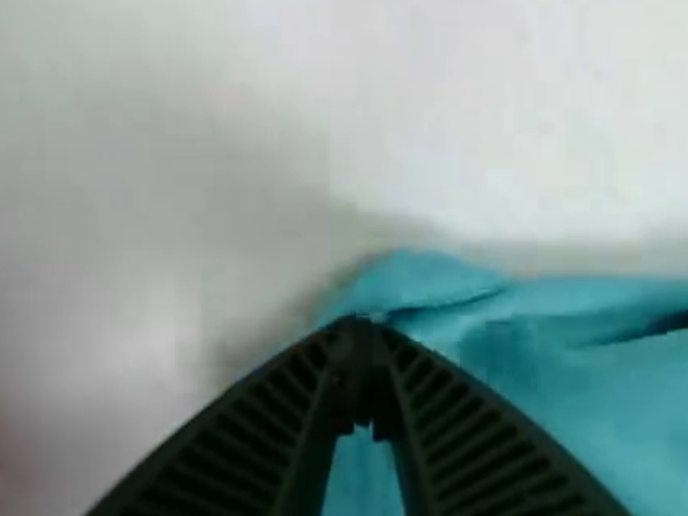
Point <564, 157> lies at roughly 132 millimeters from the camera.
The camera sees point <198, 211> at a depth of 139 millimeters.
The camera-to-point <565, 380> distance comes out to 138 millimeters.
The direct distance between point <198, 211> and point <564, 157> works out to 69 millimeters.
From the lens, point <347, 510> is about 147 millimeters away.
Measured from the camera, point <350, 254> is 140 millimeters away.
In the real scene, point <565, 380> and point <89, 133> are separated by 99 millimeters, point to point.
